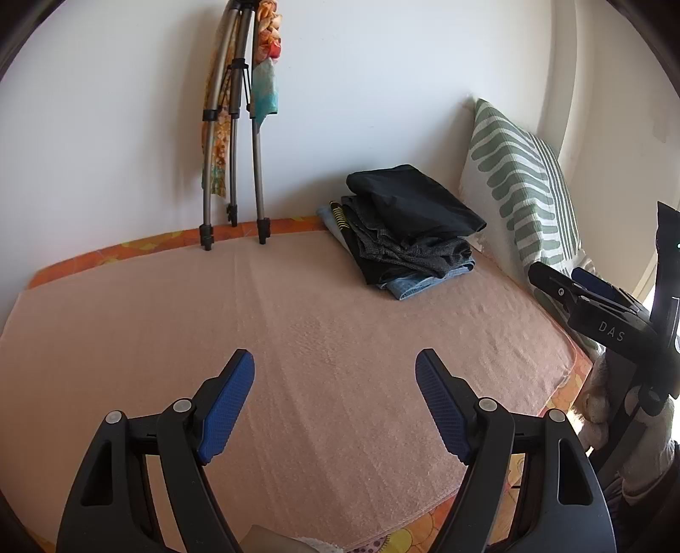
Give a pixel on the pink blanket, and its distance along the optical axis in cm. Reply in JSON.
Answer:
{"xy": [340, 340], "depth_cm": 33.0}

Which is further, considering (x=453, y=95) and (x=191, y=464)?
(x=453, y=95)

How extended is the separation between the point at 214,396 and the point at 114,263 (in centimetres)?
50.5

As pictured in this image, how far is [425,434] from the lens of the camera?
236 mm

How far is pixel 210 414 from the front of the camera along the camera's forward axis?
0.068 metres

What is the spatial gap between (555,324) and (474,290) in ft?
0.768

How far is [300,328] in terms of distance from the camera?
0.339 m

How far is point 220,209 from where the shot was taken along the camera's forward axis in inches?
20.15

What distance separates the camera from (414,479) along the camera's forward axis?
19.5 centimetres

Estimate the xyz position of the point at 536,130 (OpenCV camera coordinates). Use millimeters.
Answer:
(857, -647, 739)

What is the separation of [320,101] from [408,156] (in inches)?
11.07

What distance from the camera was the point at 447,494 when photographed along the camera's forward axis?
0.179m

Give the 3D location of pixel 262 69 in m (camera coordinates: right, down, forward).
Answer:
(-0.108, -0.310, 0.280)

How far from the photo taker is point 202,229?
0.417 metres

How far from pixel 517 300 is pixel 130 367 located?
69.3 centimetres

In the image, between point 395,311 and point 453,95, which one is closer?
point 395,311

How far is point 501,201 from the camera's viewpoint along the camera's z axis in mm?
578

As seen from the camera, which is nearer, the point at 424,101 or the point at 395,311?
the point at 395,311
